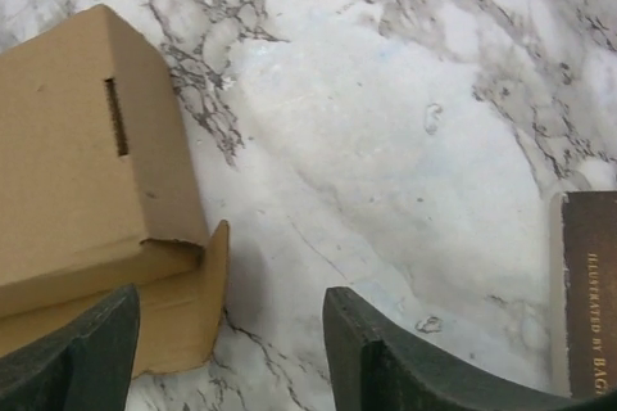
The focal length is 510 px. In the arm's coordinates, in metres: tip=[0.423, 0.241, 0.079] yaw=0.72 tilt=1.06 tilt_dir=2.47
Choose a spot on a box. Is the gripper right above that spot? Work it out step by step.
Box: at (27, 186)
Going straight down, the gripper lands at: (278, 299)
Offset right in the picture ≈ -0.081 m
Offset up in the picture ≈ 0.040 m
Picture right, in the arm's axes = (cos(yaw), sin(yaw)) = (cos(0.72), sin(0.72)) = (0.752, 0.659)
Picture up, in the arm's axes = (-sin(yaw), cos(yaw)) = (-0.659, 0.752)
Move = offset right × picture right + offset up × picture up = -0.081 × (0.752, 0.659) + 0.040 × (-0.659, 0.752) = (-0.087, -0.023) m
Goal = tip + move = (0.423, 0.241) + (-0.087, -0.023) = (0.336, 0.218) m
Distance to move = √((-0.087)² + (-0.023)²) = 0.090 m
Lined up (within 0.02 m)? 0.090 ≥ 0.02, so no
